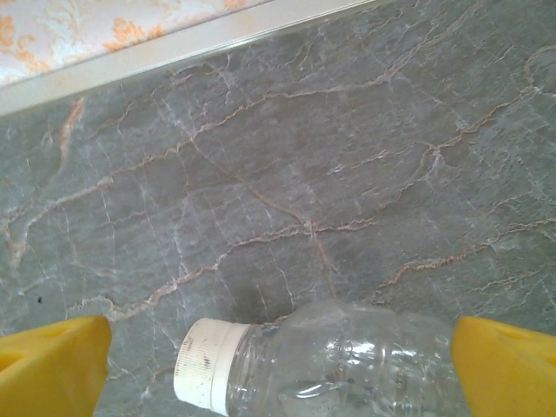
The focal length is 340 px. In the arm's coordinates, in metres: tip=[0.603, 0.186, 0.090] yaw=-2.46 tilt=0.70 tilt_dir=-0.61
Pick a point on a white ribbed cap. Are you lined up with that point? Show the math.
White ribbed cap: at (211, 342)
Where the gripper would land, going straight down: (312, 313)
Gap right in the image ≈ -0.029 m
Gap up in the image ≈ -0.006 m
Image right, in the arm's axes = (cos(yaw), sin(yaw)) = (cos(-2.46), sin(-2.46)) = (-0.777, -0.630)
Image up, in the arm's axes = (-sin(yaw), cos(yaw)) = (0.630, -0.777)
Move = gap right × image right + gap up × image up = -0.029 × (-0.777, -0.630) + (-0.006) × (0.630, -0.777) = (0.019, 0.023) m
Goal = tip + move = (0.603, 0.186) + (0.019, 0.023) = (0.622, 0.209) m
Length of the move = √(0.019² + 0.023²) = 0.030 m
Lined up (within 0.02 m)? 0.030 ≥ 0.02, so no
